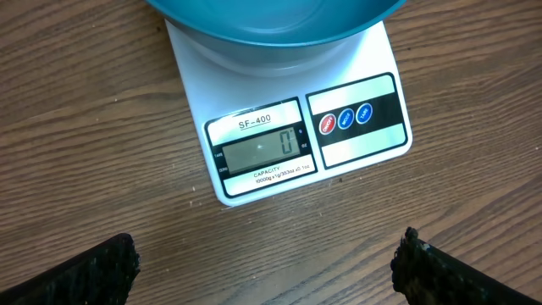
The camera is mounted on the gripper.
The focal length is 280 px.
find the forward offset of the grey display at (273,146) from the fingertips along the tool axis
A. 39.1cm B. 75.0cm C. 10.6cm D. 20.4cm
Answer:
C
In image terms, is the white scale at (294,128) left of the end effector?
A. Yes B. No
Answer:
B
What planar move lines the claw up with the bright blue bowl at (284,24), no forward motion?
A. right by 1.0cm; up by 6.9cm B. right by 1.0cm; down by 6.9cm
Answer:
A
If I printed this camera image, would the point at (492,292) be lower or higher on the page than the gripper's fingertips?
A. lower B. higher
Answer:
A
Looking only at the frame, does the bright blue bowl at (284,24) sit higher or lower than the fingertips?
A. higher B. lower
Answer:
A
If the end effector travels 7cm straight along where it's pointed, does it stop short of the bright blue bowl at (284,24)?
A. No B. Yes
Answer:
B
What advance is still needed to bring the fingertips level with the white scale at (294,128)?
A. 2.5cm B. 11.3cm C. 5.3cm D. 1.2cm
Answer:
B
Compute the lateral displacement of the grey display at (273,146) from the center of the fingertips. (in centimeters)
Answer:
right by 0.2cm
